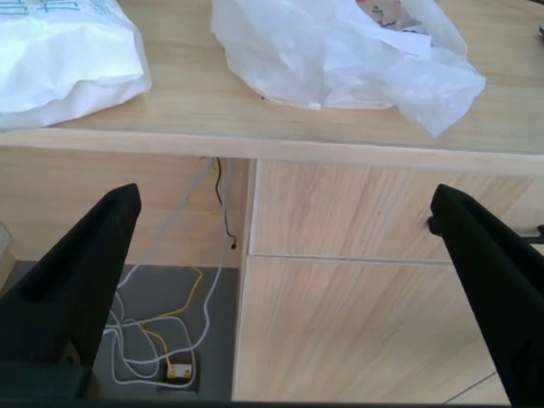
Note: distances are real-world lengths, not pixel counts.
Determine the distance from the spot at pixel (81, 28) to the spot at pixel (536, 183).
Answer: 14.5 inches.
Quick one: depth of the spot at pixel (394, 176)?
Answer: 12.6 inches.
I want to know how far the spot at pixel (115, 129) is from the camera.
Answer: 10.8 inches.
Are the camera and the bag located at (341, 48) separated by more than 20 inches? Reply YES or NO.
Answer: NO.
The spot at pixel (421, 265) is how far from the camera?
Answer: 15.8 inches.
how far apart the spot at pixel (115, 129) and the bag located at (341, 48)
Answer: 6.5 inches.
